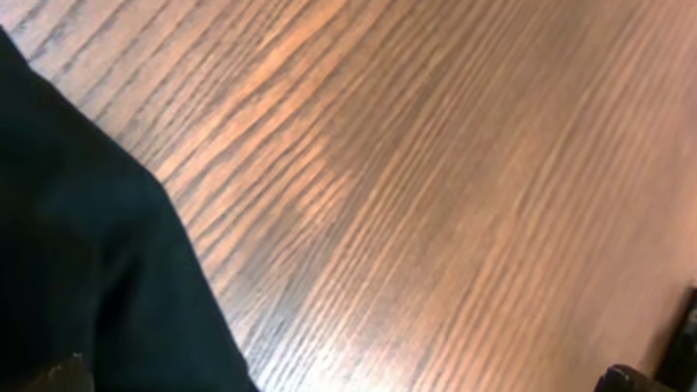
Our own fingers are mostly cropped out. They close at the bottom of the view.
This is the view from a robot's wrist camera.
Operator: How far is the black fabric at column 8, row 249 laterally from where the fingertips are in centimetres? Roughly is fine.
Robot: 11 cm to the left.
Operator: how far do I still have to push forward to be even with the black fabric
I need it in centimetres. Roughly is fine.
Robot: 7 cm more.
